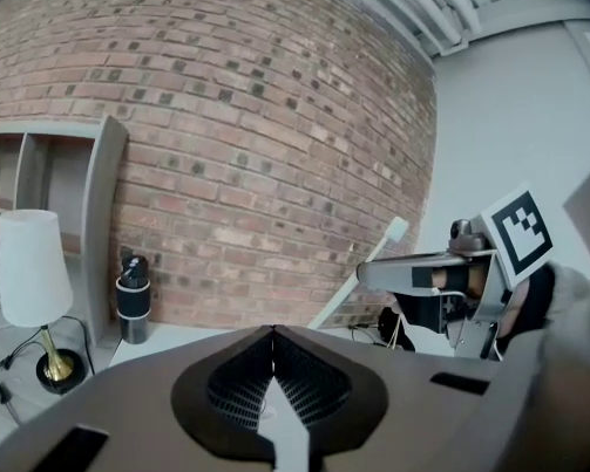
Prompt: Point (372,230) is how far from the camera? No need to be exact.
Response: In camera coordinates, point (372,230) has a depth of 77 cm.

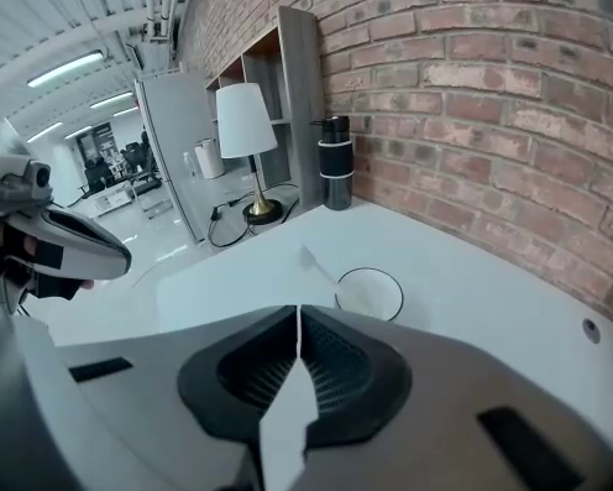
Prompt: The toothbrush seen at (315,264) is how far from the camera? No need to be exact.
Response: In camera coordinates, the toothbrush seen at (315,264) has a depth of 38 cm.

